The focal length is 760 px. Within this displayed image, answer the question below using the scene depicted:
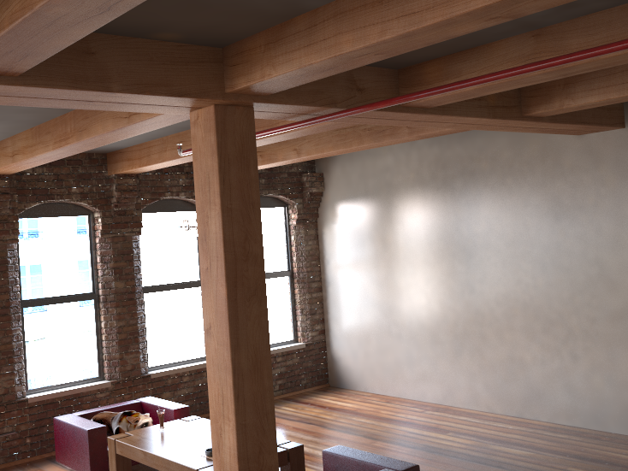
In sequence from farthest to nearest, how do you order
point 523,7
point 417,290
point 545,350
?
point 417,290, point 545,350, point 523,7

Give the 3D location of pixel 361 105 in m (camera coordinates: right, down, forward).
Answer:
(0.30, -0.83, 4.79)

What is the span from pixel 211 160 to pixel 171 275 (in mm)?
5523

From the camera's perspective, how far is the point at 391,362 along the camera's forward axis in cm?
1017

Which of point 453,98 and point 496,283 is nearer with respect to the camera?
point 453,98

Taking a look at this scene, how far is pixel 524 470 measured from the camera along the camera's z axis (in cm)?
681

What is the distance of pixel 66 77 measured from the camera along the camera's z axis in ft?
12.6

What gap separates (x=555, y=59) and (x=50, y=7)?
7.70 feet

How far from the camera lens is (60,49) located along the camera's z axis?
3217mm

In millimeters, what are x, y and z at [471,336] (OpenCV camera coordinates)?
(1896, 1211, 9077)

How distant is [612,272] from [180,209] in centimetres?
537

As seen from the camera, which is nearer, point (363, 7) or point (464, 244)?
point (363, 7)

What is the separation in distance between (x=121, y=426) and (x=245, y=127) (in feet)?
13.5

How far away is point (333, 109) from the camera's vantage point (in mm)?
5042

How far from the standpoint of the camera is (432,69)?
510 cm

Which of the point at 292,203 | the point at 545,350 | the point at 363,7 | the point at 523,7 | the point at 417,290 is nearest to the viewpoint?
the point at 523,7

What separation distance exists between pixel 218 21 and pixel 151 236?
6.15 meters

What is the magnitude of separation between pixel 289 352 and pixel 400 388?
5.56ft

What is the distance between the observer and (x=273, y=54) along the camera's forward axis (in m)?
4.05

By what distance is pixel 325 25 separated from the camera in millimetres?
3703

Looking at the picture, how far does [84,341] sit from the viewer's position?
358 inches

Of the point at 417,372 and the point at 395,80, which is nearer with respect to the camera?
the point at 395,80

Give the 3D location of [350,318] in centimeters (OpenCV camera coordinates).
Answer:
(52, 117, 1076)
